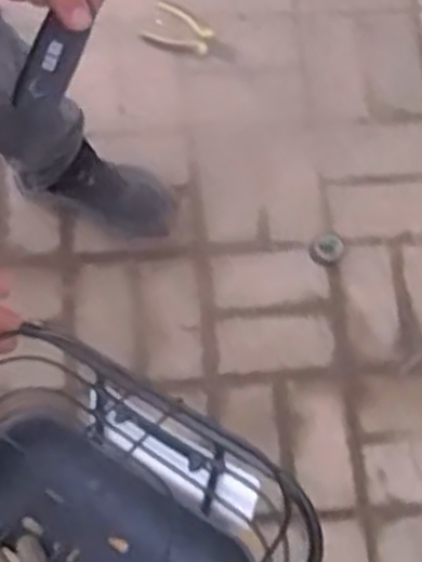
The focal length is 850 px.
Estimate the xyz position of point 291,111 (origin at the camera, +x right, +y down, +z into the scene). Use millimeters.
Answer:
(128, -271, 1359)

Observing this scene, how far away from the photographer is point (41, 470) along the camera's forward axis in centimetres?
69.8

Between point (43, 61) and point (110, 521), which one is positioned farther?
point (110, 521)

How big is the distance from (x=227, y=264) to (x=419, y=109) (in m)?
0.403

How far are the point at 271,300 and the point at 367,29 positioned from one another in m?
0.485

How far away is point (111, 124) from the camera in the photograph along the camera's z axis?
4.220 ft

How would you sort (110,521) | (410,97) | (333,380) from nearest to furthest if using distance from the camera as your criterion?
1. (110,521)
2. (333,380)
3. (410,97)

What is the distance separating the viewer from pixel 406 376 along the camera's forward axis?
1242mm

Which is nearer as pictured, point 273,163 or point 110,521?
point 110,521

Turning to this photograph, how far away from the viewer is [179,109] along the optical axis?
4.350 feet

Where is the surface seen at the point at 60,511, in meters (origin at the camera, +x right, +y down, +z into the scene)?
(-0.123, 0.187, 0.687)

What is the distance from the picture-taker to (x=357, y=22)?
1387mm

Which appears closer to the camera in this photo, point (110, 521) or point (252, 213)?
point (110, 521)

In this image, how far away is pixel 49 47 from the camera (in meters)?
0.534

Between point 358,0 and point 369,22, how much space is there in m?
0.043

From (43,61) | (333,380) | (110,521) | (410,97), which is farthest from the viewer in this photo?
(410,97)

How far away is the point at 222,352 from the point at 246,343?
38 mm

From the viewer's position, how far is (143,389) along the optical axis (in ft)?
2.023

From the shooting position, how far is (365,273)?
1.284 m

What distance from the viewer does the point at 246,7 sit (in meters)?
1.366

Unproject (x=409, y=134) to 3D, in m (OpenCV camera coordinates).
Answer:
(0.313, -0.232, 1.355)

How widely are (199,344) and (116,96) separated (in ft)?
1.314

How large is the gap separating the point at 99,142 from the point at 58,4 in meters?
0.754
